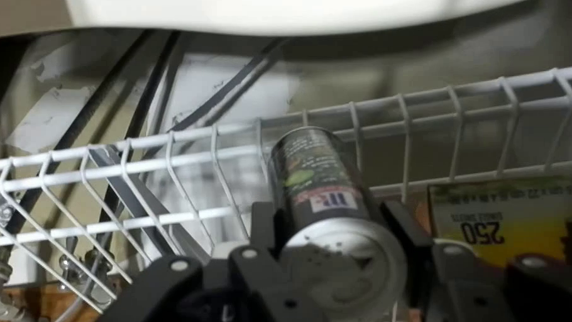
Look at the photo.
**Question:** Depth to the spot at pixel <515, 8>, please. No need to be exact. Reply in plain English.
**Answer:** From the viewpoint of this photo, the spot at pixel <515, 8> is 787 millimeters away.

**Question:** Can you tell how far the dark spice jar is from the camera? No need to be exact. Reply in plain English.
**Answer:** The distance from the camera to the dark spice jar is 157 millimeters.

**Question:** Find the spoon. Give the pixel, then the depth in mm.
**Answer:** I don't see the spoon anywhere in the frame.

